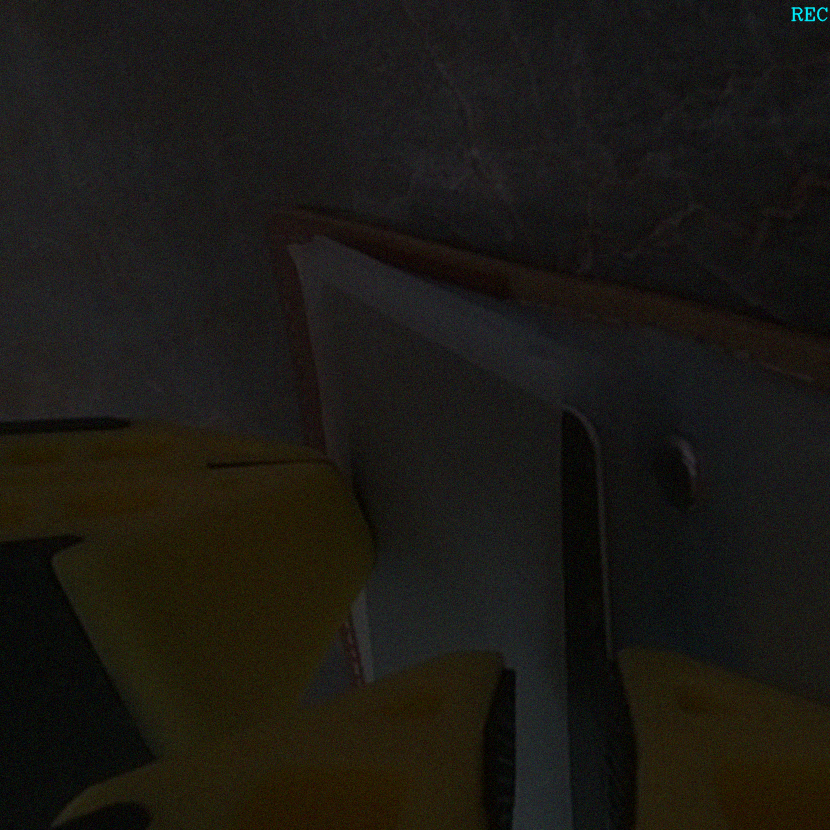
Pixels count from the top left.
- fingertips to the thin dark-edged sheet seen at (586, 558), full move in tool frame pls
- 0.2cm right; 1.0cm up; 0.6cm forward
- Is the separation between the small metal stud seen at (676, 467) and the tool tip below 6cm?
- Yep
